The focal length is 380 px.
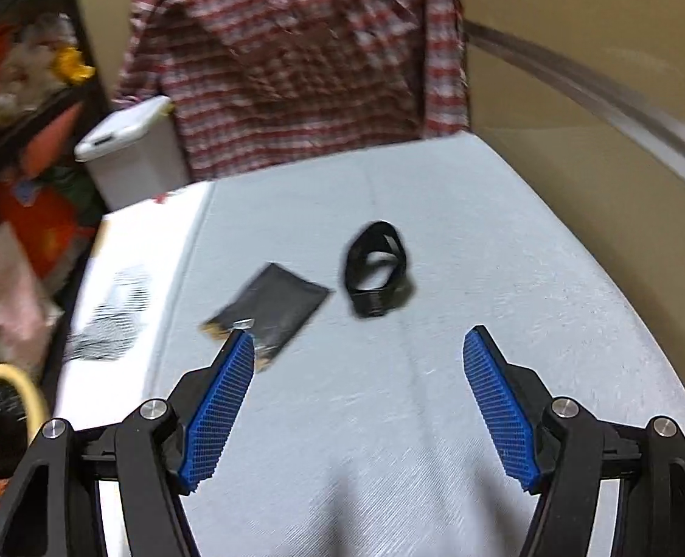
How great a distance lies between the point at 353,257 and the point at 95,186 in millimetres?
967

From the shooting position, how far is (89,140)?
25.66 inches

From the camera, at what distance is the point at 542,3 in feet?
0.849

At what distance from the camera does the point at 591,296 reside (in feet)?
0.825

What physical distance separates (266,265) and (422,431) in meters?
0.198

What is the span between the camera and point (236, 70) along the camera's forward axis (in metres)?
0.792

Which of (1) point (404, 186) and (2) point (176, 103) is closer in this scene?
(1) point (404, 186)

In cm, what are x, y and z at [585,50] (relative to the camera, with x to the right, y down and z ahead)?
(21.3, -19.4, 23.1)

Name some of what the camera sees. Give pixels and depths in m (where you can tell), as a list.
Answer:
- flat black packet [275, 313]: 0.292 m
- black ring-shaped strap [376, 270]
- pale grey table [419, 392]: 0.229 m

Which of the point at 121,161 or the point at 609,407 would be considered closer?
the point at 609,407

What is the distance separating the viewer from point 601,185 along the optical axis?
0.271 meters

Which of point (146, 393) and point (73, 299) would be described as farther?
point (73, 299)

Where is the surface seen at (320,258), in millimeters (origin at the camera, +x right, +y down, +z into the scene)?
(-20, -18, 330)

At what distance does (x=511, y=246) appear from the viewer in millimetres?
305

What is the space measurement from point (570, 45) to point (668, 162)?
0.498 ft

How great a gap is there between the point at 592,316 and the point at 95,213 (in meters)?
1.071

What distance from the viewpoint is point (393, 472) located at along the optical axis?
0.640 feet

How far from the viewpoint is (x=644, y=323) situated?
238 mm
